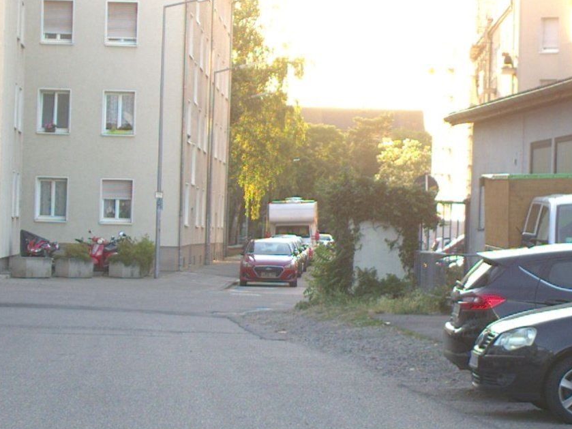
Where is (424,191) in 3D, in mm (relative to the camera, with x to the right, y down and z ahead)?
(2836, -475, 48104)

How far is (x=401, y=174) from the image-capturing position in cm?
4792

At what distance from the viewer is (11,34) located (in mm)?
65531

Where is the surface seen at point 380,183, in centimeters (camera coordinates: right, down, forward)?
(195, -63, 4802)

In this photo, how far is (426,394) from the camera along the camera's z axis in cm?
2228

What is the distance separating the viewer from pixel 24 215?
66662 millimetres

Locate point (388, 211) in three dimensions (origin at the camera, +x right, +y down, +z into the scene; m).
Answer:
(2.09, -0.06, 47.94)

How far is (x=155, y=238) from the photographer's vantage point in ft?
234

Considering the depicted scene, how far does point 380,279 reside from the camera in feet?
158

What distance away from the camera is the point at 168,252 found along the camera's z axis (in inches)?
2899

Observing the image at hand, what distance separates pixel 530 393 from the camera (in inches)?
771

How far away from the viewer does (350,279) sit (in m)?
48.1
